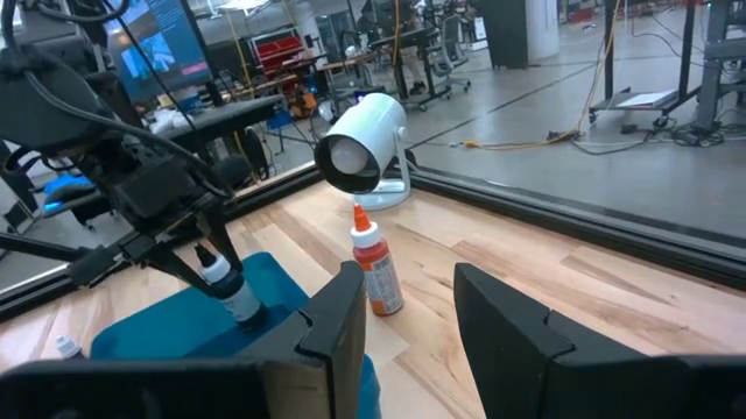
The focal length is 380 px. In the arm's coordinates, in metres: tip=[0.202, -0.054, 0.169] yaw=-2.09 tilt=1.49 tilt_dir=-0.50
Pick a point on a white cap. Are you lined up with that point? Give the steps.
White cap: pixel (366, 238)
Spot straight below the gripper: below the picture
Gap right in the picture ≈ -0.040 m
Gap up in the picture ≈ 0.220 m
Picture right, in the arm's axes = (cos(yaw), sin(yaw)) = (cos(-2.09), sin(-2.09)) = (-0.496, -0.868)
Picture up, in the arm's axes = (-sin(yaw), cos(yaw)) = (0.868, -0.496)
Move = gap right × picture right + gap up × picture up = -0.040 × (-0.496, -0.868) + 0.220 × (0.868, -0.496) = (0.211, -0.074) m
New position = tip + move = (0.202, -0.054) + (0.211, -0.074) = (0.413, -0.128) m
Length of the move = √(0.211² + (-0.074)²) = 0.224 m
Lined up (within 0.02 m)? 0.224 ≥ 0.02, so no
